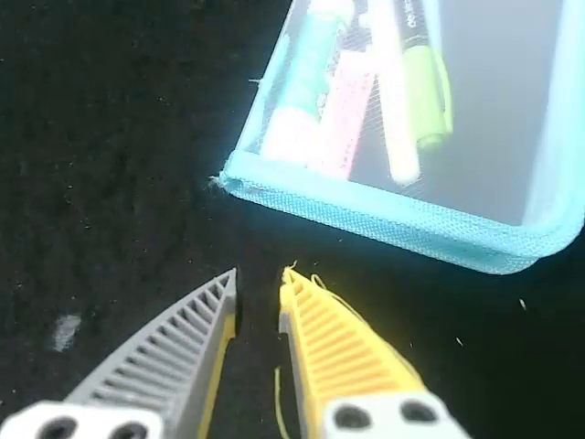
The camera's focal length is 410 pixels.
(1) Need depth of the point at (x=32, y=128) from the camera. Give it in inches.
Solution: 7.9 inches
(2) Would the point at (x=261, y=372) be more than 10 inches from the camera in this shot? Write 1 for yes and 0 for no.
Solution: 0
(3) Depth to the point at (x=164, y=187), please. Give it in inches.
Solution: 7.2 inches
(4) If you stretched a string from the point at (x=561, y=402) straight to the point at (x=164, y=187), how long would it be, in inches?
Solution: 6.7 inches
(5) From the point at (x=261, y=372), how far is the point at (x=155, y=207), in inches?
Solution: 3.2 inches
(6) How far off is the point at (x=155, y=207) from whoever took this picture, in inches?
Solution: 7.1 inches
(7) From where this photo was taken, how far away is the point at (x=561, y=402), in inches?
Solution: 5.5 inches
